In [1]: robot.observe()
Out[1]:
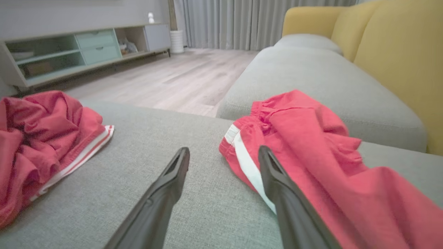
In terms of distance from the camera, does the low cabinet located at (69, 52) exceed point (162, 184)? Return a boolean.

true

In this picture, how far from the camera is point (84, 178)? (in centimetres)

The depth is 20.3 centimetres.

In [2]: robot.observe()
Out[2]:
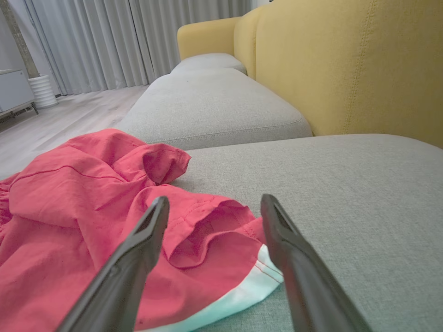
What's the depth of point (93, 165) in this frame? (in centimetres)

The depth is 22.2 centimetres.

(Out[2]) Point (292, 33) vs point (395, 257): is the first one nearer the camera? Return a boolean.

false

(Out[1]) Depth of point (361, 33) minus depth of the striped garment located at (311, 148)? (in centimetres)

Point (361, 33) sits 96.0 centimetres further back.

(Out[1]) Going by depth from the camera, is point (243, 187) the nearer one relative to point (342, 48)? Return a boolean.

true

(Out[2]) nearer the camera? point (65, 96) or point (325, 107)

Point (325, 107) is closer.

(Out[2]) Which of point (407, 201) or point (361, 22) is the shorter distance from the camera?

The closer one is point (407, 201).

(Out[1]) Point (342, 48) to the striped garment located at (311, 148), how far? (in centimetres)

170.6 centimetres or so.

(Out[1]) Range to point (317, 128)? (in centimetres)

Looks like 16.2 centimetres.

